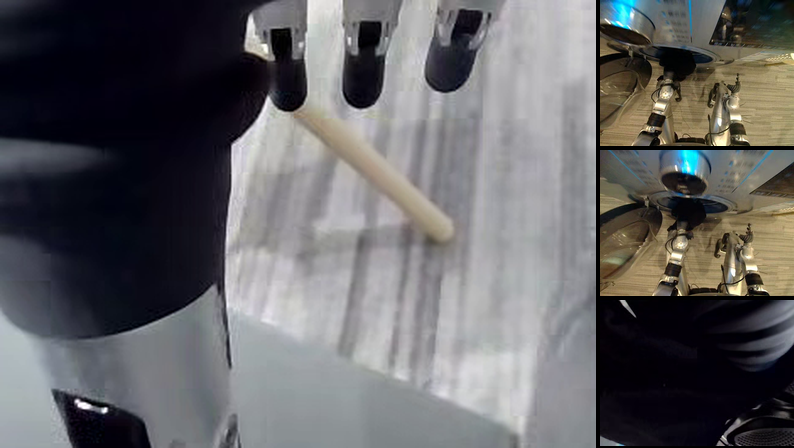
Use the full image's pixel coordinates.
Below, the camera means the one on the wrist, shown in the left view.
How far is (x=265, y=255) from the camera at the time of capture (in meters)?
0.70

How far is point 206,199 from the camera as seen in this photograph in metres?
0.06

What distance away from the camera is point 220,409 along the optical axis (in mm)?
77

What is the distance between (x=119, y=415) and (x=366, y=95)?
0.447ft

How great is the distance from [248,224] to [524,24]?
1.445 ft

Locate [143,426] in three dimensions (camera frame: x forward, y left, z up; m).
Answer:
(0.069, 0.021, -0.027)

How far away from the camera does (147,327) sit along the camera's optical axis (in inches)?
2.42

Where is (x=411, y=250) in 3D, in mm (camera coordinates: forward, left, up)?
(524, -117, -28)

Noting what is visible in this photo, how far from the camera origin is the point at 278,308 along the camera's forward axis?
2.070 feet

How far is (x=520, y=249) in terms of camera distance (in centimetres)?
44.4

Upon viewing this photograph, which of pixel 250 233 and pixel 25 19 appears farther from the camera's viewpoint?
pixel 250 233

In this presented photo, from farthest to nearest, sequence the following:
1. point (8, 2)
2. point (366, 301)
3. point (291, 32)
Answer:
1. point (366, 301)
2. point (291, 32)
3. point (8, 2)

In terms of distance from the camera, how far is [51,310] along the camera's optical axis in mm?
59

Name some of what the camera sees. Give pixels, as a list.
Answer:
- pale wooden chair leg (372, 175)

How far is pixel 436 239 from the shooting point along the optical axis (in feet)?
1.65

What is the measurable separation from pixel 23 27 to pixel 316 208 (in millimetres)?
625

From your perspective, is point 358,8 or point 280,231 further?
point 280,231

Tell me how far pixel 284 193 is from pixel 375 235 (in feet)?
0.66
